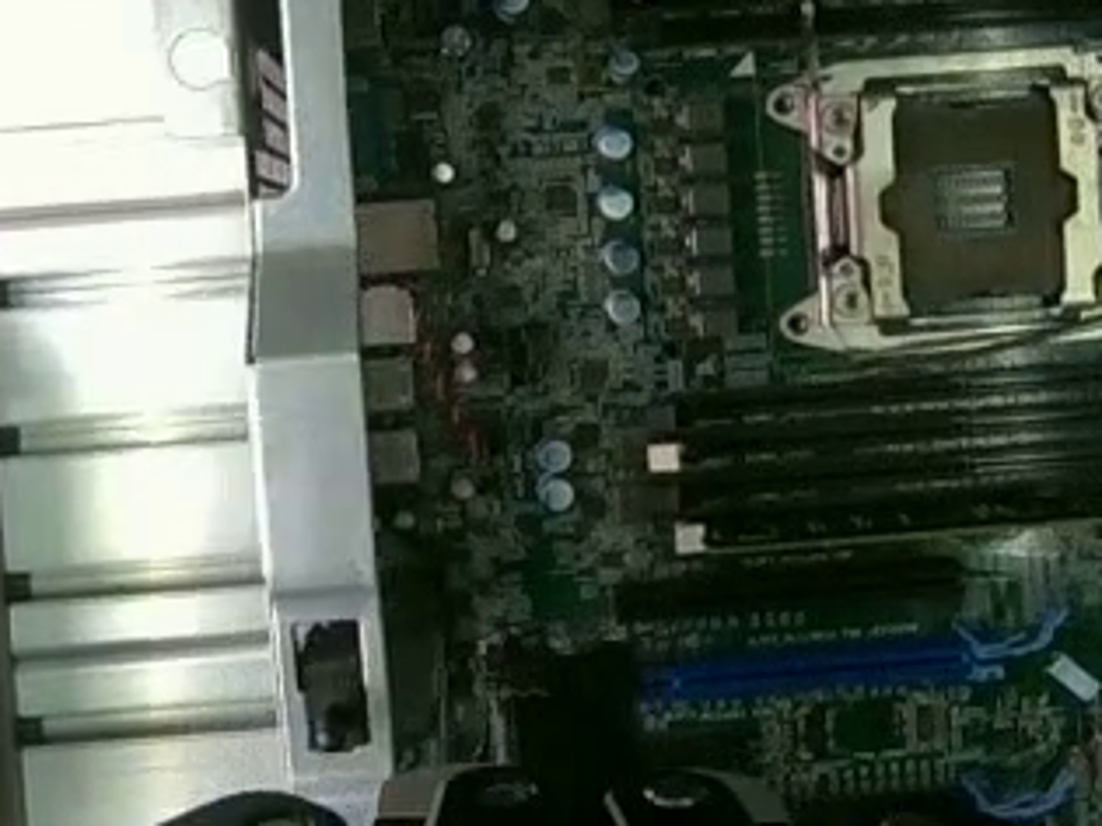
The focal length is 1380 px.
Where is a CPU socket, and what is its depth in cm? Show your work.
Position in the image: (970, 173)
Endpoints: (961, 53), (979, 339)
Size in the image = √((979 − 961)² + (339 − 53)²) = 287 px
Real size ≈ 7.3 cm
Distance from the camera = focal length × real size / size in the image = 1380 × 7.3 / 287 = 35.1 cm
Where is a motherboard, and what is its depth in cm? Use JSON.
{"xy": [942, 278], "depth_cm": 34.9}
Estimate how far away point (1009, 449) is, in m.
0.35
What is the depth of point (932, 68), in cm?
34.8
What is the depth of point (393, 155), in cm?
34.4
